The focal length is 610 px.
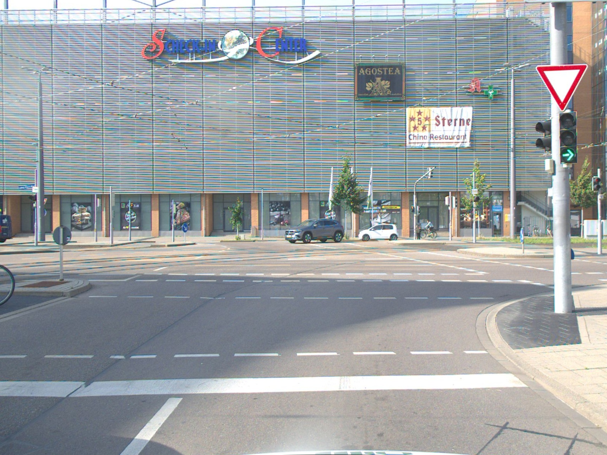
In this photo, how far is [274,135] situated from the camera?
6511cm

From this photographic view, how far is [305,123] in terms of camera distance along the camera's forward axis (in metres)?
64.9

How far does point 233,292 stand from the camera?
12985mm

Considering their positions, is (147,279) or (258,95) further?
(258,95)

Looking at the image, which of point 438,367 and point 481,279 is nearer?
point 438,367

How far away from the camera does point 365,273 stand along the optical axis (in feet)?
55.6

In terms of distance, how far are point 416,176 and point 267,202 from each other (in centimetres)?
1614

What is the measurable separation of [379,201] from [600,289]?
52.0 m

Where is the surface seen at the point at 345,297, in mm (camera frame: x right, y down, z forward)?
(829, 1330, 12123)

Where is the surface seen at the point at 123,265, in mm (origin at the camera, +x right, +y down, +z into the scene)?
(-5788, 1179, 20007)

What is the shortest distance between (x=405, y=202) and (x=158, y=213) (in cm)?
2643

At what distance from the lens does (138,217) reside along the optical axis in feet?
219

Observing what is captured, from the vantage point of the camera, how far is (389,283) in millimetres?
14609

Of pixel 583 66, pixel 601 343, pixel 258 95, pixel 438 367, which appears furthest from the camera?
pixel 258 95

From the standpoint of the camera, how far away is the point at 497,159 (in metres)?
63.4

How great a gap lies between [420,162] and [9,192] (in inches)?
1742

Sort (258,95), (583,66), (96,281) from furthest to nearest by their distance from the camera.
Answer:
(258,95), (96,281), (583,66)

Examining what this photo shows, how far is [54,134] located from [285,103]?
986 inches

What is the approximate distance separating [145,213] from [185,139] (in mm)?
8708

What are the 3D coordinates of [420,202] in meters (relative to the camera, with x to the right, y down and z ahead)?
(12.85, -2.63, 66.71)

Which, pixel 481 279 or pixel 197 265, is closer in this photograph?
pixel 481 279

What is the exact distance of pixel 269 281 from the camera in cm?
1489

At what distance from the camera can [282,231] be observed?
6571cm
